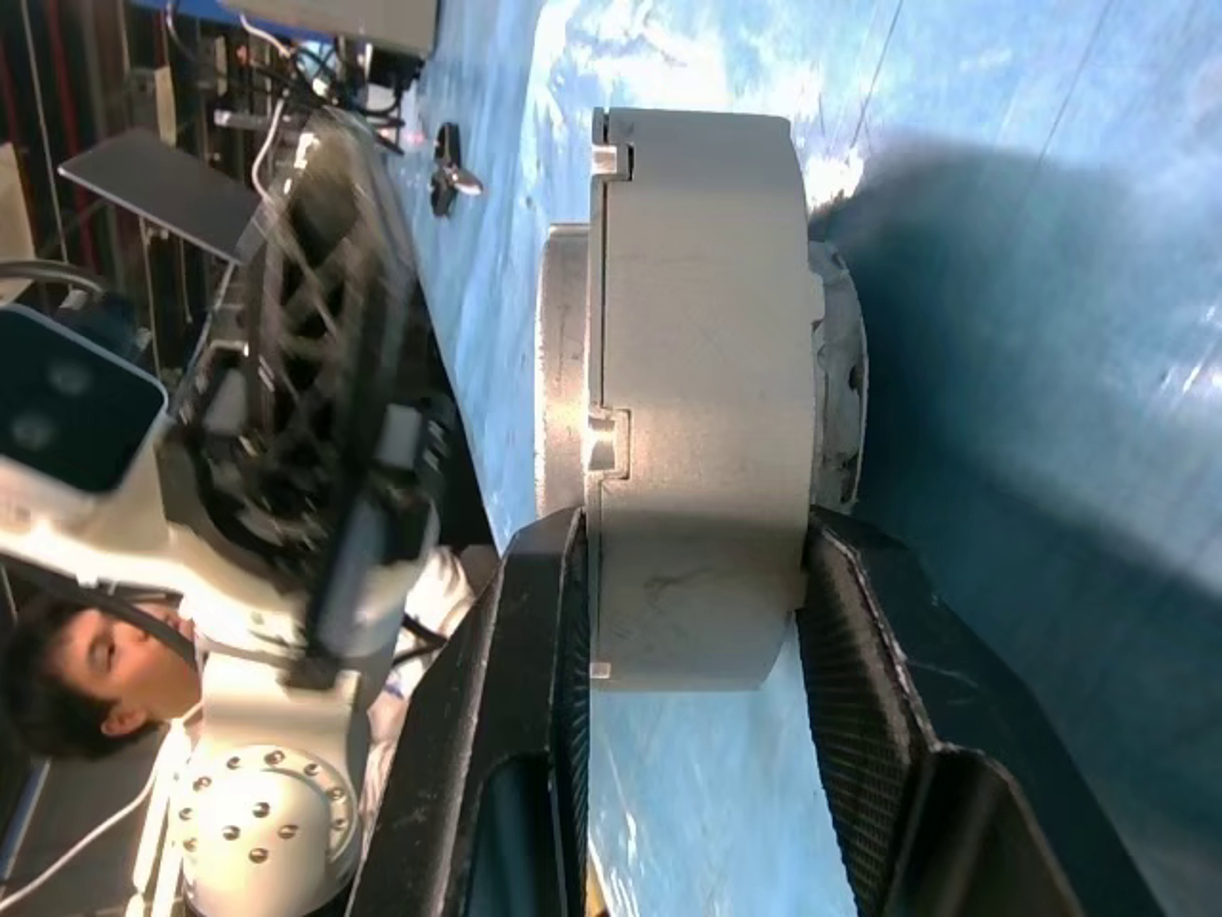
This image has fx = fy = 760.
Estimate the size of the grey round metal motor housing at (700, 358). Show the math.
Real size ~ 7.5 cm
Endpoints: (700, 113), (700, 688)
Apparent size = 688 - 113 = 575 px
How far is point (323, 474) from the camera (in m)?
0.150
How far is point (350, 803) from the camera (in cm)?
24.5
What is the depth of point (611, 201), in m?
0.090
